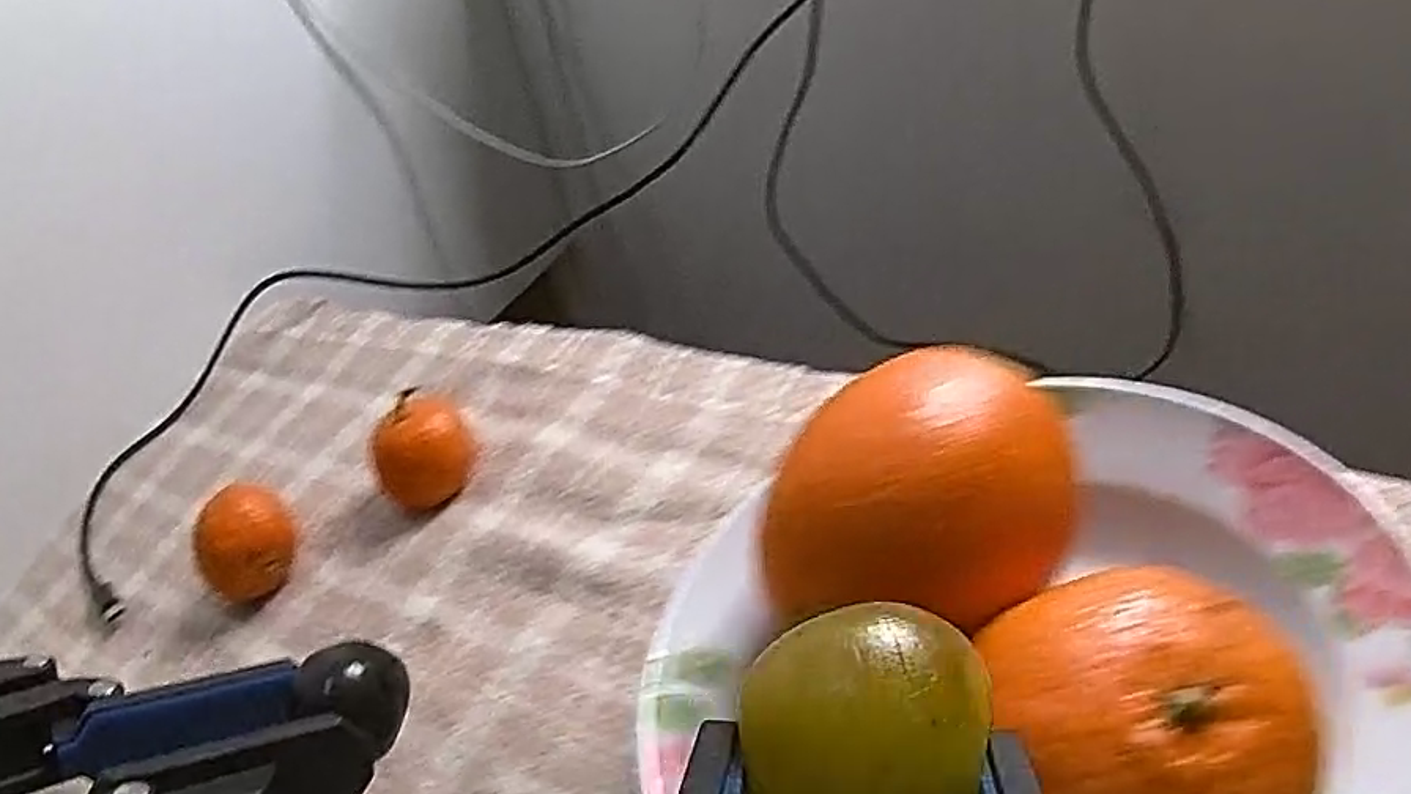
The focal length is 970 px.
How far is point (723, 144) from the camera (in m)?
0.590
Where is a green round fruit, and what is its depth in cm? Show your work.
Pixel: (863, 712)
Edges: (740, 739), (988, 739)
Size in the image = 988 - 740 = 248 px
Real size: about 2.9 cm
Distance = focal length * real size / size in the image = 970 * 2.9 / 248 = 11.3 cm
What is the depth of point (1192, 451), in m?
0.241
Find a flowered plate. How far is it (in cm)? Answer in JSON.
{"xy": [1197, 486], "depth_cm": 23.8}
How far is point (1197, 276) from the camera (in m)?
0.525
